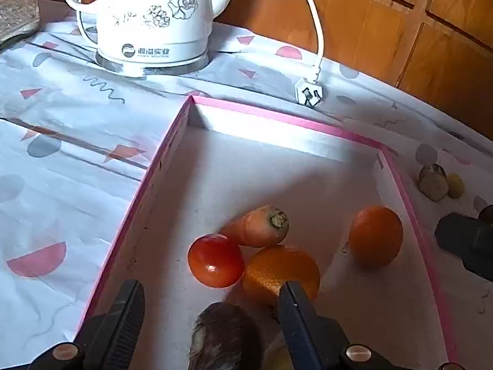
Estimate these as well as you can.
Is the red tomato at (216, 260) narrower than 57 millimeters or not?
yes
Locate the red tomato at (216, 260) first; is the loose round orange at (375, 235) on its left or right side in the image?
right
From the camera's view, to reach the loose round orange at (375, 235), which way must the shallow pink-rimmed white tray at (284, 125) travel horizontally?
right
Suppose the shallow pink-rimmed white tray at (284, 125) doesn't move. Would the red tomato at (216, 260) have to travel farther from the camera or closer to the camera to reach it?
farther
Does moving the loose round orange at (375, 235) to where the shallow pink-rimmed white tray at (284, 125) is mean moving it farther from the camera or closer to the camera?
farther
